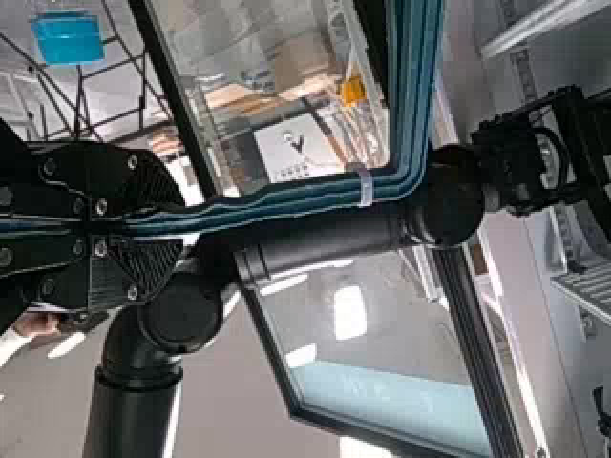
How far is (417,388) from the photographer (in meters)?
0.711

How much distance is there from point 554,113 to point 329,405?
76.4cm

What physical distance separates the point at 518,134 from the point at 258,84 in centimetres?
50.8

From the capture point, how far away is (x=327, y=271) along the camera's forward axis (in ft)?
2.572

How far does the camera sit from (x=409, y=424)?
0.752m

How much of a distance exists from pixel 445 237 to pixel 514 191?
3.76 inches

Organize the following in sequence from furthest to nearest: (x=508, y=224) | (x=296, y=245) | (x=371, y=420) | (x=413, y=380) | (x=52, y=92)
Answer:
(x=52, y=92)
(x=371, y=420)
(x=413, y=380)
(x=508, y=224)
(x=296, y=245)

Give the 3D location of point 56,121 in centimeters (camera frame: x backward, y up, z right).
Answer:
(-289.4, 75.3, -173.5)

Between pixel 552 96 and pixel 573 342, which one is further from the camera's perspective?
pixel 573 342

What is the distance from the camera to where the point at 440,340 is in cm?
64.0

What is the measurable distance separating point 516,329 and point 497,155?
0.878 feet

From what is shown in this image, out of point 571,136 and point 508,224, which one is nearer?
point 571,136

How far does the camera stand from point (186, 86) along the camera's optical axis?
900 mm

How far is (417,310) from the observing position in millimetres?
653

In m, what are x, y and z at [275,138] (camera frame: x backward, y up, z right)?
(-0.778, 0.170, -0.055)

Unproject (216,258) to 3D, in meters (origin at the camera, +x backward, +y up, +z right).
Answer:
(-0.366, -0.026, -0.078)

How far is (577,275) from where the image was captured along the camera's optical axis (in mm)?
497

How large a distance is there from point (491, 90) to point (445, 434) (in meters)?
0.555

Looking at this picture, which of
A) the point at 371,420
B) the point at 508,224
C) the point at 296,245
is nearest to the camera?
the point at 296,245

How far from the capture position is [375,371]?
777mm

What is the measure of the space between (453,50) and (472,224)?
24.1 centimetres

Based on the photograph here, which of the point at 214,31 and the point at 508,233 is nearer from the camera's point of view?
the point at 508,233

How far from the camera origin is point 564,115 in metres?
0.384
